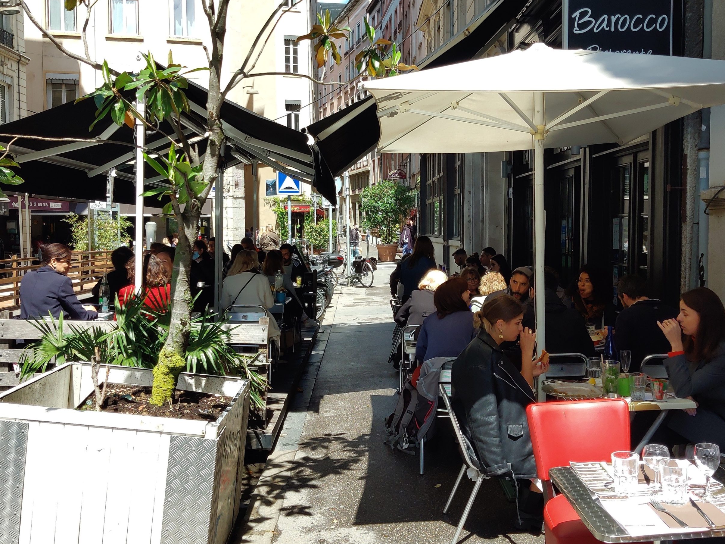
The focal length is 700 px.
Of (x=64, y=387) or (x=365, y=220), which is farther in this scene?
(x=365, y=220)

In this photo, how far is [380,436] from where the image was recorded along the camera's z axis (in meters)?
6.15

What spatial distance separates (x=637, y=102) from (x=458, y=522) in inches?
132

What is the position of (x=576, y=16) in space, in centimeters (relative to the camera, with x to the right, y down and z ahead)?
(189, -226, 619)

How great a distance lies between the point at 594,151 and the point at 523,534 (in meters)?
5.61

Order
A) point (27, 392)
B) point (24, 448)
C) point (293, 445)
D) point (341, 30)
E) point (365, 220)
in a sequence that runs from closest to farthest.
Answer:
point (24, 448), point (27, 392), point (341, 30), point (293, 445), point (365, 220)

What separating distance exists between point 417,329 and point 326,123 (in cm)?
217

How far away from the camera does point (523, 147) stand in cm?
660

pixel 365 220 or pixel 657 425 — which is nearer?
pixel 657 425

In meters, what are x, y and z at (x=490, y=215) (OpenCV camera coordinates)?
(2.59, -1.13, 14.11)

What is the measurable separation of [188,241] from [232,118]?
255 centimetres

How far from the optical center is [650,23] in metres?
5.92

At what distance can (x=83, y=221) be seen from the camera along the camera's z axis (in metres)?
25.2

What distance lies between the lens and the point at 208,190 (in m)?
4.16

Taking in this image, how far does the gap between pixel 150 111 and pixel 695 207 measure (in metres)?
4.47

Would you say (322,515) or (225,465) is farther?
(322,515)

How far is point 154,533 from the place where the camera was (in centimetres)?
314

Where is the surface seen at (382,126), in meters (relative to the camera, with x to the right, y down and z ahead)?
(0.16, -1.19, 5.76)

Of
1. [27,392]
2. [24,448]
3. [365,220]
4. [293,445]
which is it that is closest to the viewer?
[24,448]

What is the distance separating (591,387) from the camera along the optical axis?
14.1ft

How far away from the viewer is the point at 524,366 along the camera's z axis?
432cm

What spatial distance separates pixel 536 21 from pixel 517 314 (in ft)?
25.1

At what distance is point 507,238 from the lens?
13.2 metres
